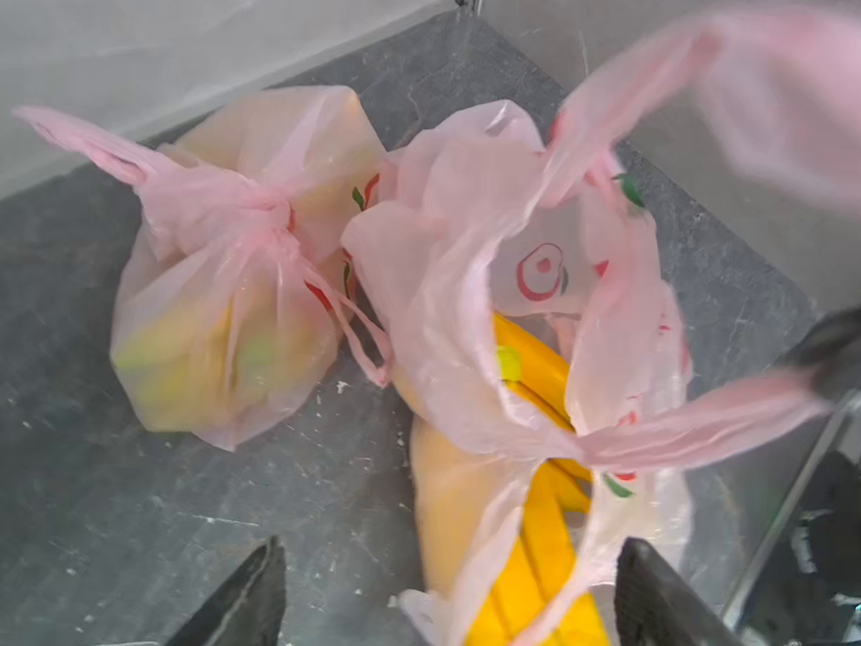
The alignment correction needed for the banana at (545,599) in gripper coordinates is 55 millimetres to the right and 179 millimetres down.
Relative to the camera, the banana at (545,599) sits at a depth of 275 millimetres.
